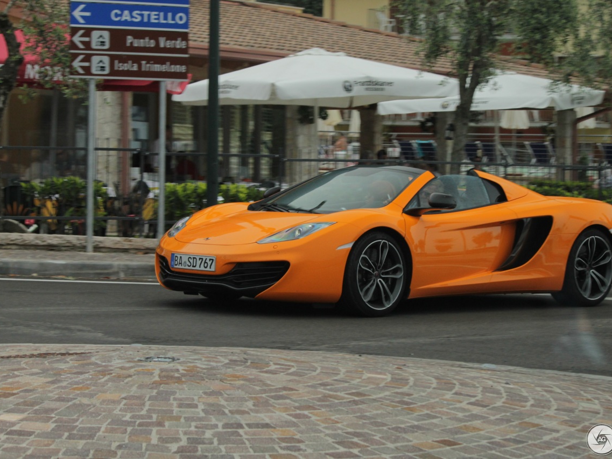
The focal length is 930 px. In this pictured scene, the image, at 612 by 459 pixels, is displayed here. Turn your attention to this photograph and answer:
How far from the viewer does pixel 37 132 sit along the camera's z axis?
18842 mm

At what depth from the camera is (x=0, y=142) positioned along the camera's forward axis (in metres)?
18.2

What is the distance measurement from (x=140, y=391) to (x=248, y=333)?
2.56m

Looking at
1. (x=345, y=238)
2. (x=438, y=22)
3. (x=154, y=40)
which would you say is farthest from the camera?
(x=438, y=22)

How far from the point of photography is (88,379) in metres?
4.18

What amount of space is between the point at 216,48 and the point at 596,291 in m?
5.16

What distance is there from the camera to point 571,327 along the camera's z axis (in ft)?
24.4

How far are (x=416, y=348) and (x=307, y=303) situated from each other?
70.5 inches

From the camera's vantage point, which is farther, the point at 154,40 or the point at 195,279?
the point at 154,40

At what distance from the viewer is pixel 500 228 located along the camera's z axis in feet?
27.1

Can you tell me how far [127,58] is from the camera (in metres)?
11.2

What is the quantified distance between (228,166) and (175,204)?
4.75 ft

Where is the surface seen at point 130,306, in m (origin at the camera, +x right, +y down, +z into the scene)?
(-1.46, 0.64, 7.75)

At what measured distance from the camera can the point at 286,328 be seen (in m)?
6.85

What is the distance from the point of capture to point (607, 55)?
17.3m

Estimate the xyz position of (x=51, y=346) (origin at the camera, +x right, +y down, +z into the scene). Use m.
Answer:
(-1.50, 0.69, 5.49)

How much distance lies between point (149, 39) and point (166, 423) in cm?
832

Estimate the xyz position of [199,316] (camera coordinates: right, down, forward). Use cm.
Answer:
(-83, 68, 727)

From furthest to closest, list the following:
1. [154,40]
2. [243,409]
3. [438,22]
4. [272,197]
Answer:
[438,22], [154,40], [272,197], [243,409]

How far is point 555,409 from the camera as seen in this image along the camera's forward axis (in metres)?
4.23

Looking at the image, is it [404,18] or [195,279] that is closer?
[195,279]

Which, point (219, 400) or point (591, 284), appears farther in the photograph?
point (591, 284)

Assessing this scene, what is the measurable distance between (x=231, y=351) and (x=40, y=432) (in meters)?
2.06
